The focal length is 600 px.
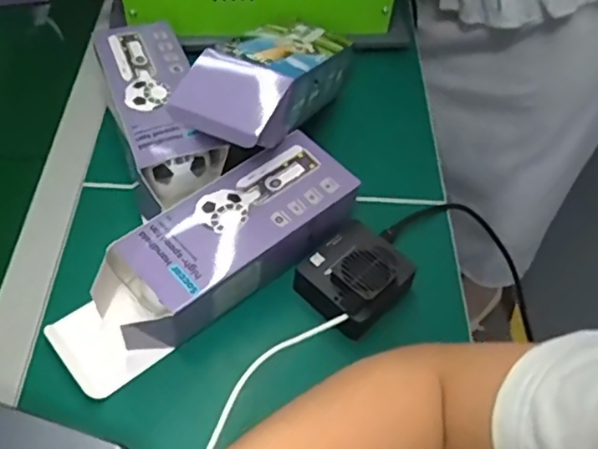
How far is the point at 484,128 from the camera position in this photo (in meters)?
1.05

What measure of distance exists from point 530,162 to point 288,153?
28.16 inches

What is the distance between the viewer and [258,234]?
1.516 ft

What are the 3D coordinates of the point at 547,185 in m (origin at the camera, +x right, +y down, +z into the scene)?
(0.462, -0.072, 1.130)

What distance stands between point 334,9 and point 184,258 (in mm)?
411

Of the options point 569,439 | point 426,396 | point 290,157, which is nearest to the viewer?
point 569,439

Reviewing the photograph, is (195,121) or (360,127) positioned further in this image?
(360,127)

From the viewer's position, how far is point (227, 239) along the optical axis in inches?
17.93

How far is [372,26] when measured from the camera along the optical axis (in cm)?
70.9

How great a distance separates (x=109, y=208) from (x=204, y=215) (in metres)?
0.13

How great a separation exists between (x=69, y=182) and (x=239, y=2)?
0.27m

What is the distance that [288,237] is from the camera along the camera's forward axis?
47.0 centimetres

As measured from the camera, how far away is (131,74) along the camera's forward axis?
1.824ft

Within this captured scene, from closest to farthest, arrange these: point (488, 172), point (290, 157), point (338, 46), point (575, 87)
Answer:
1. point (290, 157)
2. point (338, 46)
3. point (575, 87)
4. point (488, 172)

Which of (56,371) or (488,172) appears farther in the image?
(488,172)

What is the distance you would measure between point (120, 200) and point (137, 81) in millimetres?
112

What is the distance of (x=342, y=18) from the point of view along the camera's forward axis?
717mm

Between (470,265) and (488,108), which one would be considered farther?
(470,265)

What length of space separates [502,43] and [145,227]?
2.223ft

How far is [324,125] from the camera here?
71.0 cm

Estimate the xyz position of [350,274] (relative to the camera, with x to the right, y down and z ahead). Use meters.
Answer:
(0.041, 0.039, 0.472)

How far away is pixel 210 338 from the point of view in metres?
0.48

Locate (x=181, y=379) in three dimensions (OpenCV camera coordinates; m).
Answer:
(-0.091, 0.120, 0.460)
